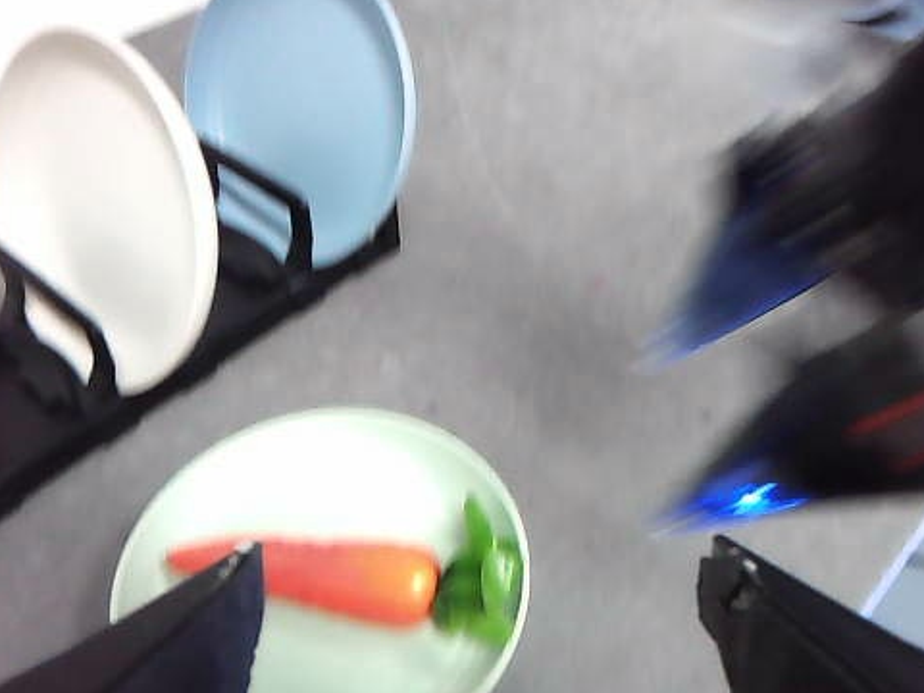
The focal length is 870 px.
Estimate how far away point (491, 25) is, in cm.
82.8
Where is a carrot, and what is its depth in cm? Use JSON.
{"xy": [370, 582], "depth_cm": 41.7}
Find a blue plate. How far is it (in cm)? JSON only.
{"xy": [299, 74], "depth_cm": 58.2}
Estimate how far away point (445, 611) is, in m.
0.424
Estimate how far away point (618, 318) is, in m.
0.576
